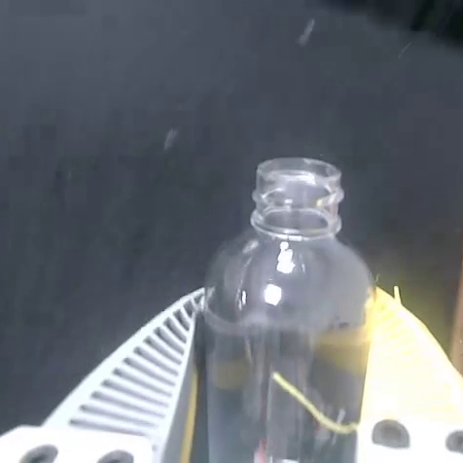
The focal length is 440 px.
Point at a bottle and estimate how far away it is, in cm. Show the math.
Position in the image: (290, 291)
Edges: (203, 312), (368, 312)
Span in the image = 368 - 203 = 165 px
Real span: about 4.0 cm
Depth = focal length * real span / span in the image = 440 * 4.0 / 165 = 10.7 cm
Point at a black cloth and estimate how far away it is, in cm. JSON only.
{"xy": [131, 114], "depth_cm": 29.7}
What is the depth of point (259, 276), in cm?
10.0
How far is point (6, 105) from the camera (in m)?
0.29
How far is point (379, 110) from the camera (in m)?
0.34
